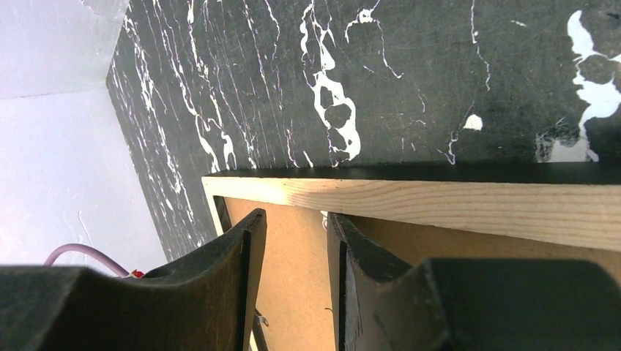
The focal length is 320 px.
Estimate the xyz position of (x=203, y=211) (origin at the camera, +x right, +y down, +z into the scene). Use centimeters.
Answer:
(-11.6, 3.6, 34.4)

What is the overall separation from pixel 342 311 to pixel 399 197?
42mm

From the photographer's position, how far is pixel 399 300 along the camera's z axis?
4.7 cm

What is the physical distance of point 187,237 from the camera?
0.44 meters

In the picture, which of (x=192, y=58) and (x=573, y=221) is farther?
(x=192, y=58)

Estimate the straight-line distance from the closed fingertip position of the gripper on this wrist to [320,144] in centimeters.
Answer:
4.0

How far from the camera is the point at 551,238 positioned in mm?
76

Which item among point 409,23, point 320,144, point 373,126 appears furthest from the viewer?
point 320,144

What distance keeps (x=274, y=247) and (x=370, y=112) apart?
12.2 centimetres

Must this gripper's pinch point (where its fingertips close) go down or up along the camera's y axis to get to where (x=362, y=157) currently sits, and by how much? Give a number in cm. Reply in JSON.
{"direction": "up", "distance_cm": 2.7}

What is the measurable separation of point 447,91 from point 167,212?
47.4 cm

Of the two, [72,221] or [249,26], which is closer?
[249,26]

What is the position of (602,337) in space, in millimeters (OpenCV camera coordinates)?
(27, 15, 29)

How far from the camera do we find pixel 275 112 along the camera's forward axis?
18.5 centimetres

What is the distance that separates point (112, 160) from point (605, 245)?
69.6 centimetres

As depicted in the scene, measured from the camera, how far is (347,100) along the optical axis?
0.14m

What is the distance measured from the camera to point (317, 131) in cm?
16.2

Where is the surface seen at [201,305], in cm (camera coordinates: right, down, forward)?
(-2.2, 2.5, 6.3)

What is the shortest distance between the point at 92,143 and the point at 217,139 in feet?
1.53

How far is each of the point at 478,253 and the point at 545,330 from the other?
0.08 metres

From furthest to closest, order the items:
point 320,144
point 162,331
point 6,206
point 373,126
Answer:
1. point 6,206
2. point 320,144
3. point 373,126
4. point 162,331

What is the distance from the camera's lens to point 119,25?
0.39 metres

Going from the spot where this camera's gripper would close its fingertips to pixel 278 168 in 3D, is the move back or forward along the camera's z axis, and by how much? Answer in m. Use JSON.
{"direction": "forward", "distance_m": 0.051}

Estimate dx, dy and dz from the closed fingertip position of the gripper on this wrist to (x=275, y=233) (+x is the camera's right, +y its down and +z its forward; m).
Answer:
(-0.015, 0.018, 0.059)

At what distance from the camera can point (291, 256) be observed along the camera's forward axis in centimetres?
20.3

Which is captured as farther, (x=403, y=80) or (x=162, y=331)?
(x=403, y=80)

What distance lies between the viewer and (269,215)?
0.678 feet
